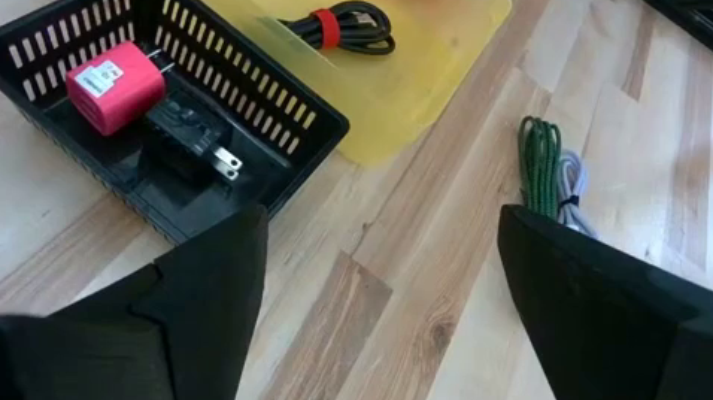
the black plug near column 187, row 139 left or right of hand - Left.
gripper advance to level with the black plug near column 187, row 139 - 0.144m.
